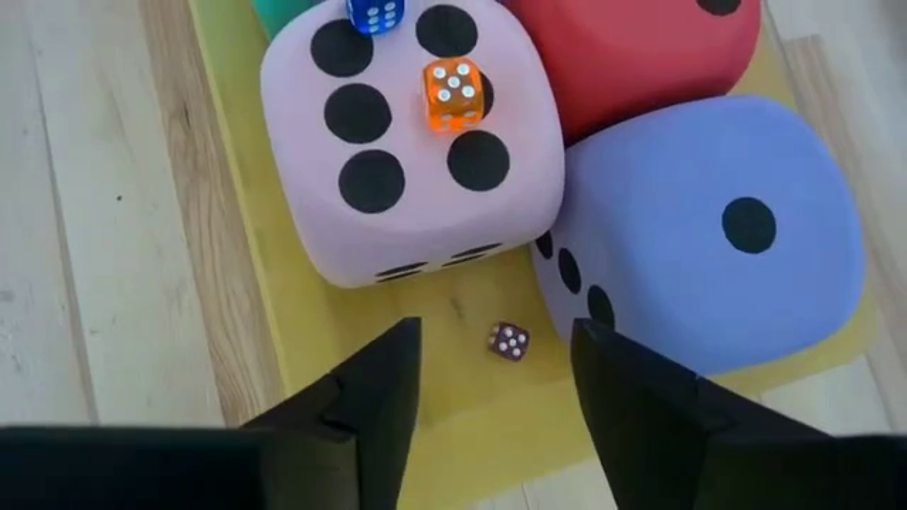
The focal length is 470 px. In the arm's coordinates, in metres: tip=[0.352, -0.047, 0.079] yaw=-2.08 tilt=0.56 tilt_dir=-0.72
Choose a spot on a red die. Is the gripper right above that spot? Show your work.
Red die: at (641, 55)
Spot straight below the gripper: (455, 340)
Offset right in the picture ≈ 0.045 m
Offset up in the picture ≈ 0.084 m
Picture right, in the arm's axes = (cos(yaw), sin(yaw)) = (cos(-2.08), sin(-2.08)) = (-0.487, -0.873)
Picture up, in the arm's axes = (-sin(yaw), cos(yaw)) = (0.873, -0.487)
Move = offset right × picture right + offset up × picture up = 0.045 × (-0.487, -0.873) + 0.084 × (0.873, -0.487) = (0.051, -0.080) m
Target = tip + move = (0.352, -0.047) + (0.051, -0.080) = (0.403, -0.127) m
Length of the move = √(0.051² + (-0.080)²) = 0.095 m
Lined up (within 0.02 m)? 0.095 ≥ 0.02, so no
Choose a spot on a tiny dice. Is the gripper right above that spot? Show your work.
Tiny dice: at (508, 340)
Spot straight below the gripper: (455, 340)
Offset right in the picture ≈ 0.023 m
Offset up in the picture ≈ 0.000 m
Picture right, in the arm's axes = (cos(yaw), sin(yaw)) = (cos(-2.08), sin(-2.08)) = (-0.487, -0.873)
Picture up, in the arm's axes = (-sin(yaw), cos(yaw)) = (0.873, -0.487)
Move = offset right × picture right + offset up × picture up = 0.023 × (-0.487, -0.873) + 0.000 × (0.873, -0.487) = (-0.011, -0.020) m
Target = tip + move = (0.352, -0.047) + (-0.011, -0.020) = (0.341, -0.067) m
Length of the move = √((-0.011)² + (-0.020)²) = 0.023 m
Lined up (within 0.02 m)? 0.023 ≥ 0.02, so no
